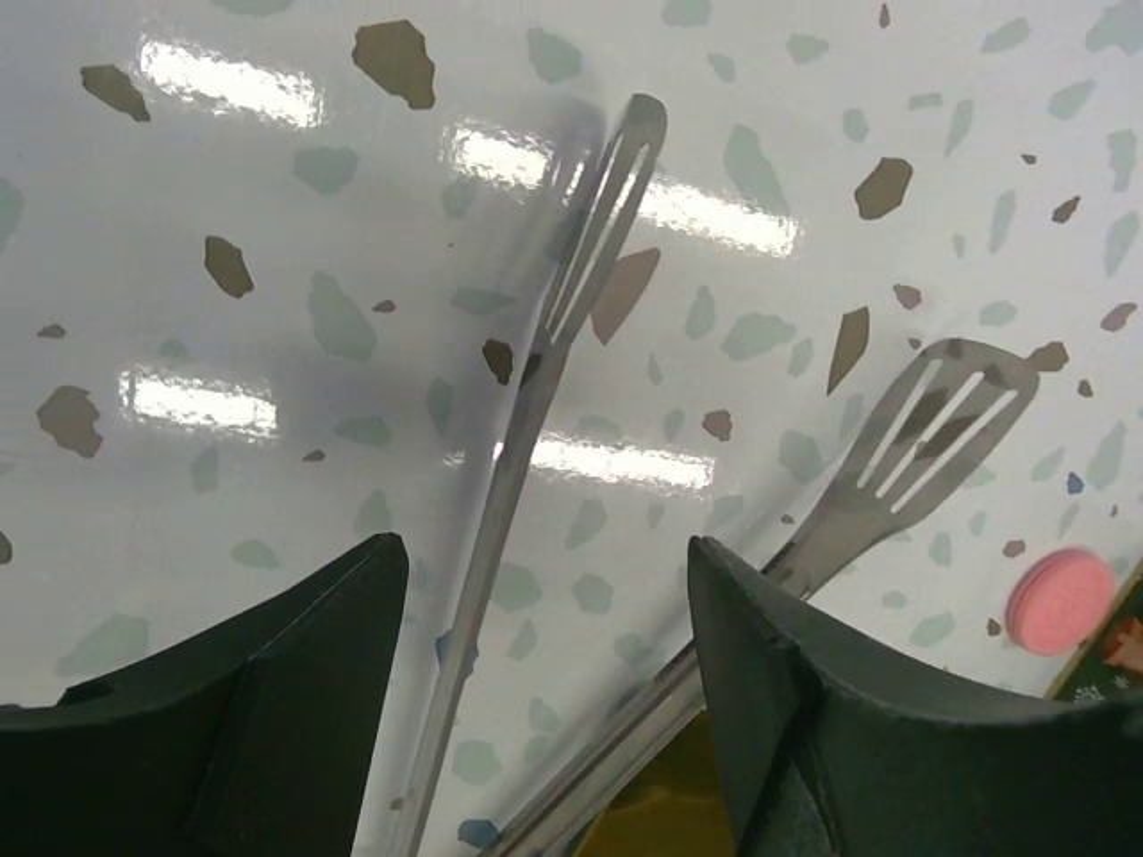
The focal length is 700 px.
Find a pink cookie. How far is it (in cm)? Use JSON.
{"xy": [1061, 599], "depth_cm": 26.6}
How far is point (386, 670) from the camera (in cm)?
13.3
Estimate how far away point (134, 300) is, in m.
0.152
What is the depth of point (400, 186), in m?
0.158
